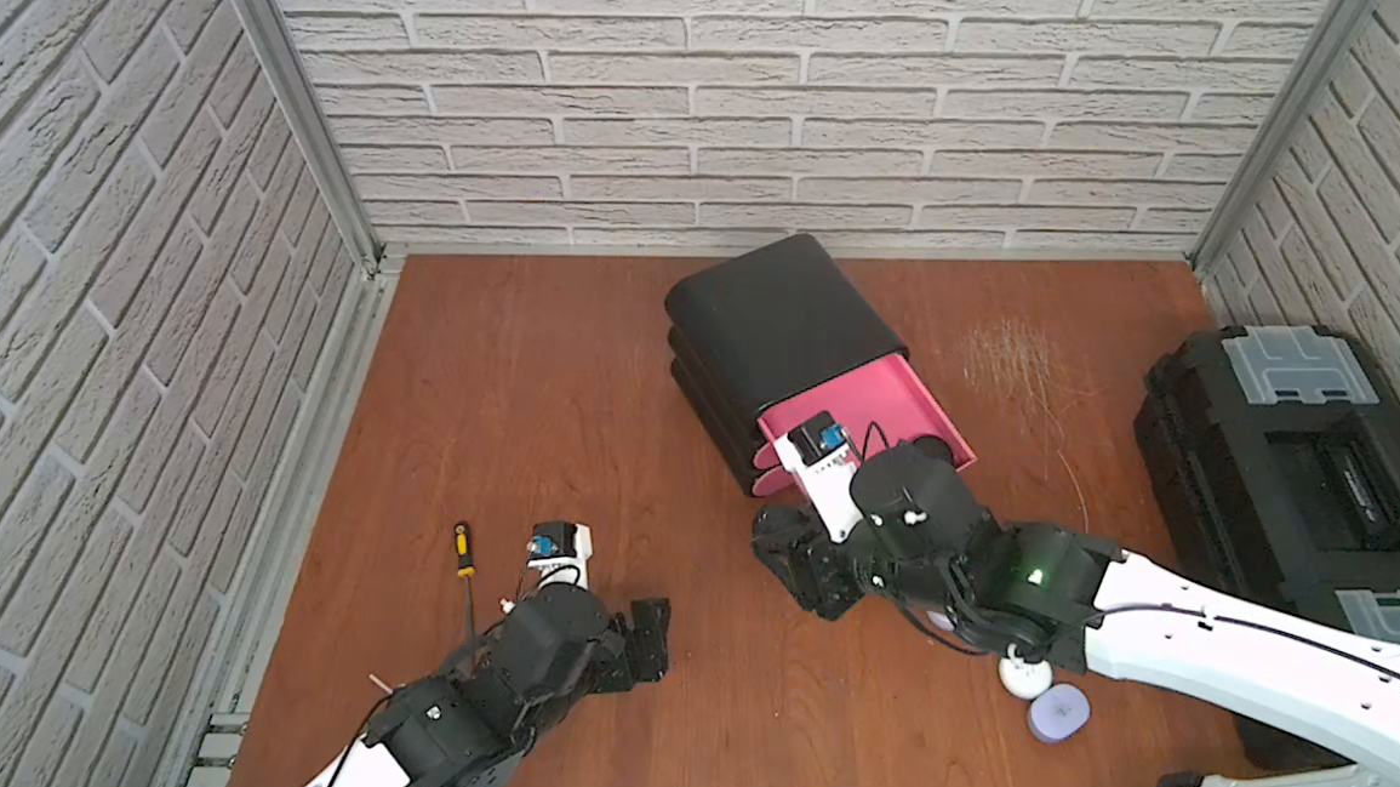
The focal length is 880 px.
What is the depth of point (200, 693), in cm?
89.9
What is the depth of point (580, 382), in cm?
109.1
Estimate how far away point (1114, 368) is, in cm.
111.5
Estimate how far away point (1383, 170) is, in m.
0.927
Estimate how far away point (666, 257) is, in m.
1.248
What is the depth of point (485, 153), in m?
1.139
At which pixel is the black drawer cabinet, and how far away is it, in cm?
(756, 334), 96.2 cm
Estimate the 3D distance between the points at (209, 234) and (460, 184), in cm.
34.4
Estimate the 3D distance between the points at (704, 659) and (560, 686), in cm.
27.7
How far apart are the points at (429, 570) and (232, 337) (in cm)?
32.8
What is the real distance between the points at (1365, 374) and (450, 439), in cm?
98.9
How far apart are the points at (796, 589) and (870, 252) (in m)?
0.689
